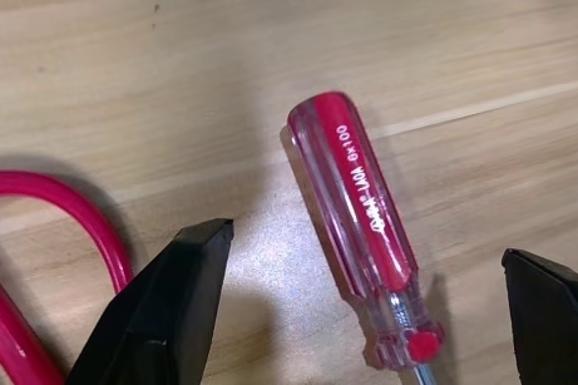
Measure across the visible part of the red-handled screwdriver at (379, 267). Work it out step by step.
True size ≈ 2.0 cm
Opposite edges: (347, 280), (412, 255)
Apparent size = sqrt((412 - 347)^2 + (280 - 255)^2) = 70 px
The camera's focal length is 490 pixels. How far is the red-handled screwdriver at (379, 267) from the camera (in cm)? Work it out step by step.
Distance from the camera = focal length * true size / apparent size = 490 * 2.0 / 70 = 14.0 cm
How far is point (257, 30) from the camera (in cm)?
17.0
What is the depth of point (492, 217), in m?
0.17
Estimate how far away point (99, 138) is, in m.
0.15
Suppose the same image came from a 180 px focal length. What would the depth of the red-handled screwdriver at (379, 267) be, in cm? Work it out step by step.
Distance from the camera = focal length * true size / apparent size = 180 * 2.0 / 70 = 5.1 cm
